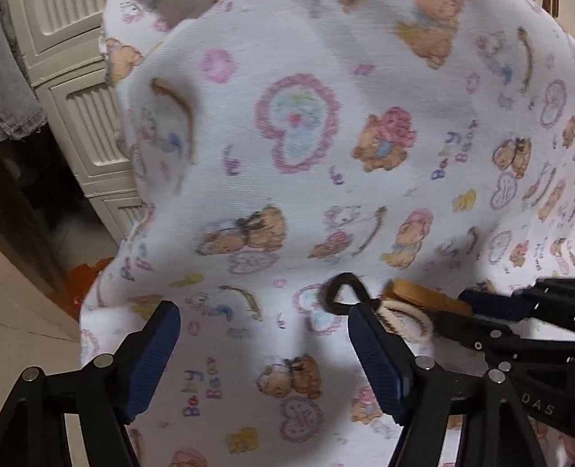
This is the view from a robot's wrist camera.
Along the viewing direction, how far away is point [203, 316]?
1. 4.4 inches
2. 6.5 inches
2.
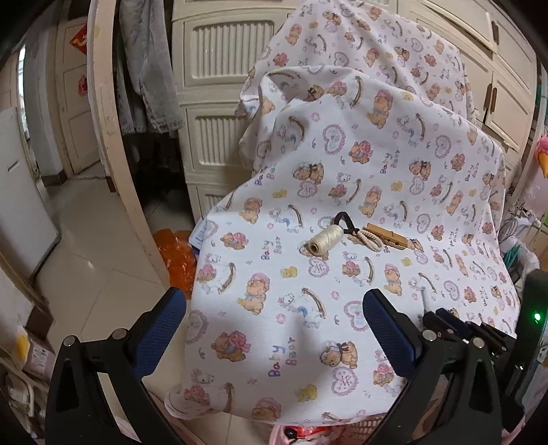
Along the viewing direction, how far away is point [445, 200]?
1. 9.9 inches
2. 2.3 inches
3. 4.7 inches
1.
